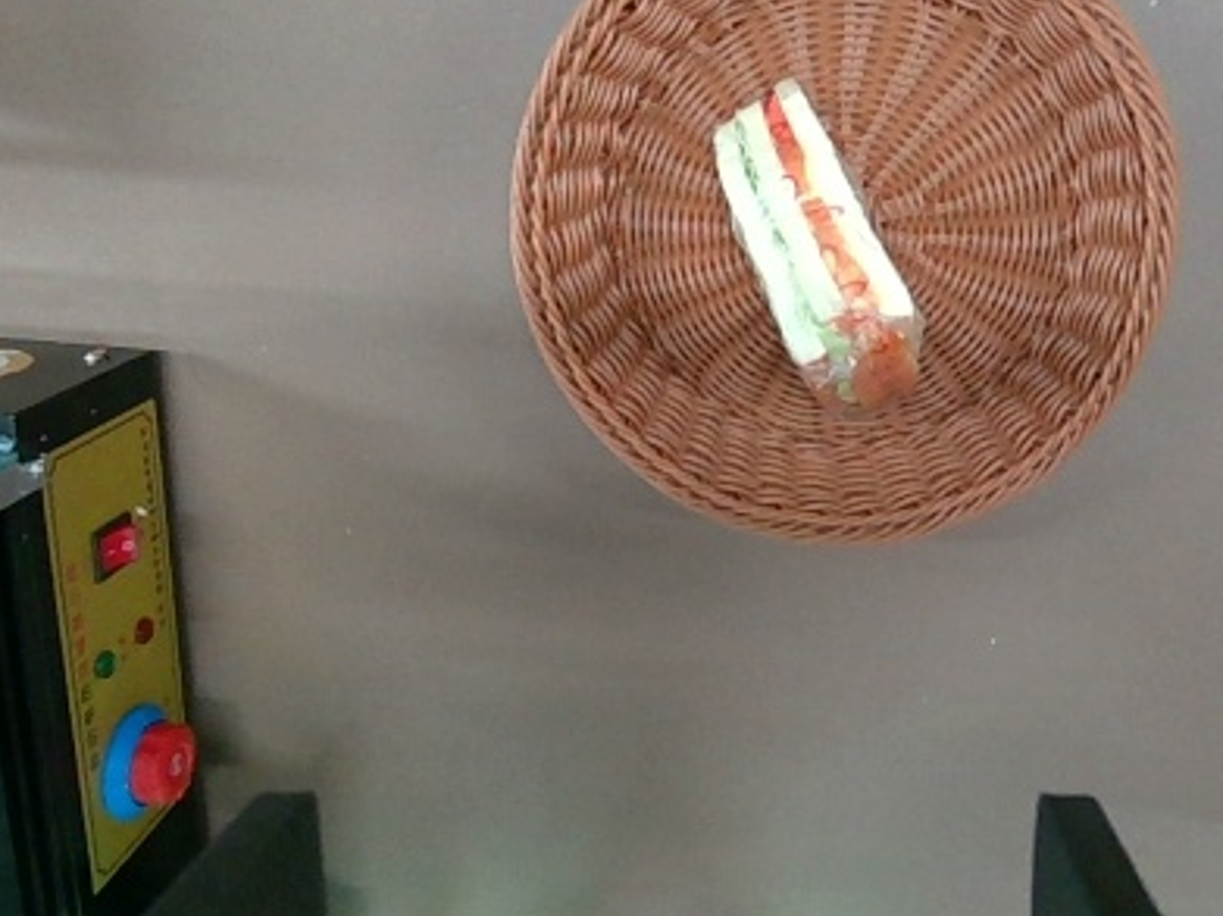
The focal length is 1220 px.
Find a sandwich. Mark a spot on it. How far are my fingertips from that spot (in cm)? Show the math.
Where the fingertips would meet: at (687, 814), depth ≈ 16.3 cm
Sandwich: at (811, 242), depth ≈ 48.7 cm
Forward = object depth − fingertip depth = 48.7 − 16.3 = 32.4 cm
Right of the fingertips ≈ 2.6 cm
Down from the fingertips ≈ -12.6 cm
Distance = √(forward² + right² + down²) = √(32.4² + 2.6² + (-12.6)²) = 34.9 cm
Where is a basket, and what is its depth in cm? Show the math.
Pixel: (1052, 35)
Edge pixels: (511, 206), (1177, 206)
Apparent size = 1177 − 511 = 666 px
Real size ≈ 29.1 cm
Depth = focal length × real size / apparent size = 1220 × 29.1 / 666 = 53.3 cm
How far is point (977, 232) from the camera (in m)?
0.574
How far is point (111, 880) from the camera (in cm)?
60.4
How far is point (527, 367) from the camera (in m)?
0.616
